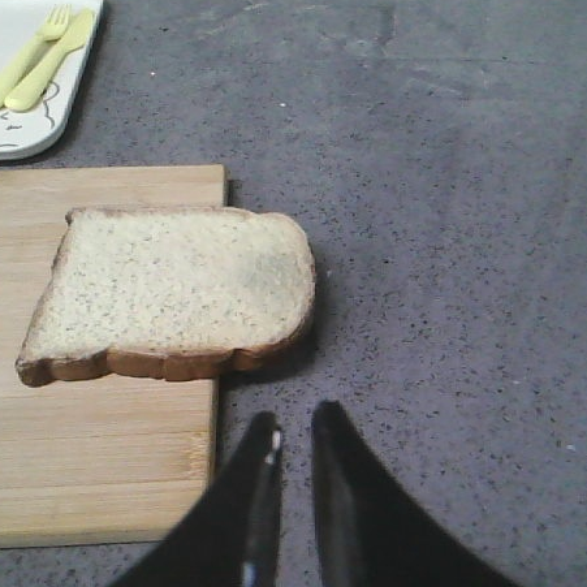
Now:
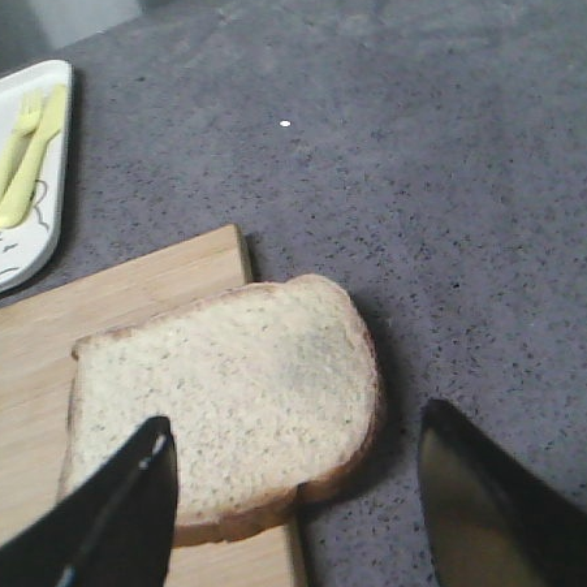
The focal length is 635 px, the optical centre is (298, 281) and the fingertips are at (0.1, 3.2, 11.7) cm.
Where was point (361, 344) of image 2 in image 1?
[307, 271]
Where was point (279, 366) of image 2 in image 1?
[239, 269]
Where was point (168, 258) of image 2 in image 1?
[159, 174]
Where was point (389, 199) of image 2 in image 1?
[352, 187]
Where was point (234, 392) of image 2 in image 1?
[199, 278]
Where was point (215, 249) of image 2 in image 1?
[202, 178]
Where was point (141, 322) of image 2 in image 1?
[132, 209]
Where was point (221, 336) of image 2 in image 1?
[198, 237]
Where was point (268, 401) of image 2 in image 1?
[225, 290]
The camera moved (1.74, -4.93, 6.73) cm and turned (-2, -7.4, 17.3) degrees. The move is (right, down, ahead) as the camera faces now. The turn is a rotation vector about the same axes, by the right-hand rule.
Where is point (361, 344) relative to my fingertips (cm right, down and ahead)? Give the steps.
In image 1: (307, 271)
Lens distortion: small
Without the rotation = (307, 271) rotated by (2, 7.4, -17.3) degrees = (382, 234)
Shift in y = 234 - 344 = -110 px
Pixels from centre = 234 - 281 = -47 px
Depth = (focal length * move down - pixels from centre * move ahead) / shift = (635 * (-4.93) - (-47) * 6.73) / (-110) = (-3130.55 - (-316.31)) / (-110) = -2814.24 / (-110) = 25.6 cm
Right of the camera = (x - centre x) * depth / focal length = (361 - 298) * 25.6 / 635 = 2.5 cm
Down from the camera = (y - centre y) * depth / focal length = (344 - 281) * 25.6 / 635 = 2.5 cm
From the fingertips = (right, down, depth) - fingertips = (2.5, 2.5, 25.6) - (0.1, 3.2, 11.7) = (2.4, -0.7, 13.9) cm
Would closing now pinch that exact spot? no
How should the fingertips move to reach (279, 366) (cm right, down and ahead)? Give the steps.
In image 1: (239, 269)
Lens distortion: small
Without the rotation = (239, 269) rotated by (2, 7.4, -17.3) degrees = (316, 253)
Shift in y = 253 - 366 = -113 px
Pixels from centre = 253 - 281 = -28 px
Depth = (focal length * move down - pixels from centre * move ahead) / shift = (635 * (-4.93) - (-28) * 6.73) / (-113) = (-3130.55 - (-188.44)) / (-113) = -2942.11 / (-113) = 26.0 cm
Right of the camera = (x - centre x) * depth / focal length = (279 - 298) * 26.0 / 635 = -0.8 cm
Down from the camera = (y - centre y) * depth / focal length = (366 - 281) * 26.0 / 635 = 3.5 cm
From the fingertips = (right, down, depth) - fingertips = (-0.8, 3.5, 26.0) - (0.1, 3.2, 11.7) = (-0.9, 0.3, 14.3) cm
Would closing now pinch that exact spot? no
